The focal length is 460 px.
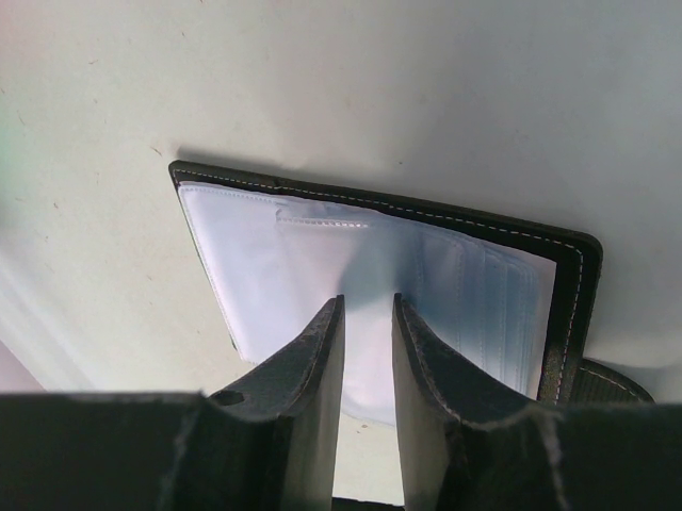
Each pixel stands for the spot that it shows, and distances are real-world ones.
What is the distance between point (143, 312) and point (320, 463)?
25.8cm

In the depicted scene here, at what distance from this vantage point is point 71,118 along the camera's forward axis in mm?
225

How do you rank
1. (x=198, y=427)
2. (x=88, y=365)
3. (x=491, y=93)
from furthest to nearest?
(x=88, y=365) → (x=491, y=93) → (x=198, y=427)

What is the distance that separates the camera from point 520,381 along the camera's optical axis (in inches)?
5.25

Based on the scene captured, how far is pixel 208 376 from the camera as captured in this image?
300mm

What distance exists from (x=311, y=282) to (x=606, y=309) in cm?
9.6

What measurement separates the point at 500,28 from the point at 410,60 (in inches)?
0.88

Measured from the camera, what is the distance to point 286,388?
79mm

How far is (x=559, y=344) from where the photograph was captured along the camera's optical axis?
11.9cm

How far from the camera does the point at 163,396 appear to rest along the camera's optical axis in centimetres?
3.4

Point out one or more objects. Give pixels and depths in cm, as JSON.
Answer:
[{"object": "table", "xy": [556, 106], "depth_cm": 9.3}]

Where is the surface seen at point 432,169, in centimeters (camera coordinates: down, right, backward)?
(-2.3, 2.4, -12.0)

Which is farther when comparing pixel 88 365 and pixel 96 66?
pixel 88 365

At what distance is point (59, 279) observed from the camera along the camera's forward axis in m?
0.38

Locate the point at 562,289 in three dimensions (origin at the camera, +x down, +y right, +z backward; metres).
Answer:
(0.008, 0.056, -0.111)

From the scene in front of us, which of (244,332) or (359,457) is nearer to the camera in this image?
(244,332)

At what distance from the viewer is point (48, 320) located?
1.593ft

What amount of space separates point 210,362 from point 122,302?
8.4 centimetres
